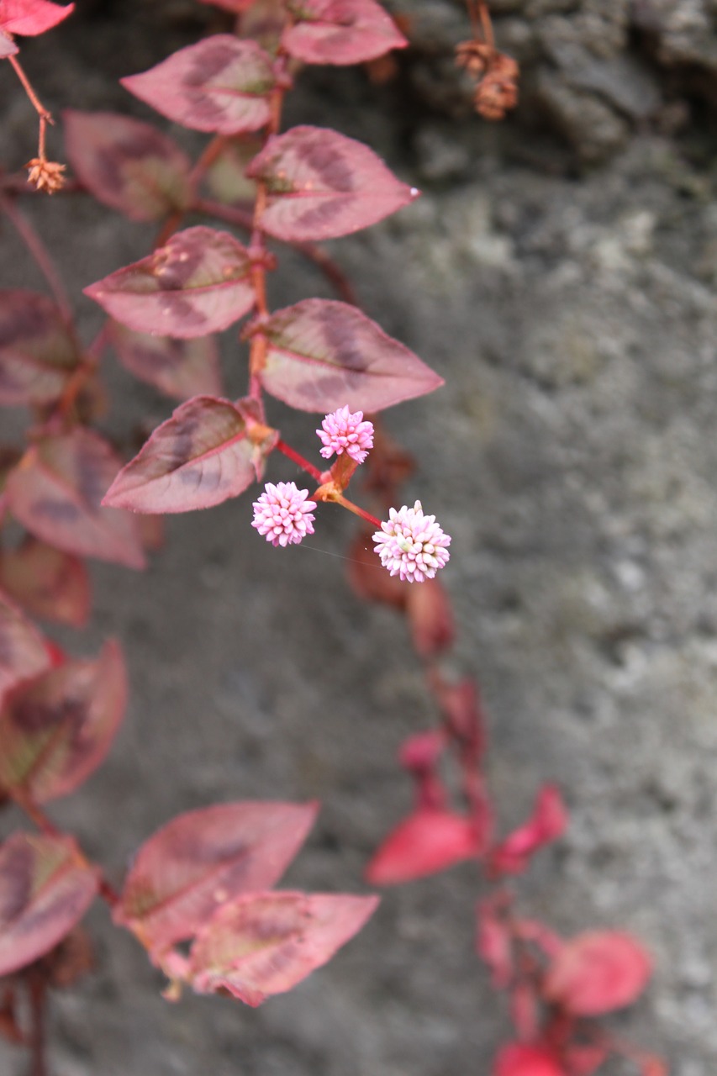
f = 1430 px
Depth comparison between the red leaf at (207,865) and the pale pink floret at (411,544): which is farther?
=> the red leaf
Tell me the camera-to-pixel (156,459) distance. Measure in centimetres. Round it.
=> 14 cm
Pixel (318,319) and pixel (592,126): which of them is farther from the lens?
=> pixel (592,126)
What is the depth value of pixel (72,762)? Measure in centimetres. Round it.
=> 19 cm
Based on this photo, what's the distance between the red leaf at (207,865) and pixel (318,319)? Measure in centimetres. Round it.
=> 7 cm
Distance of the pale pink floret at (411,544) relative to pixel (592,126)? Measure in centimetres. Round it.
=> 11 cm
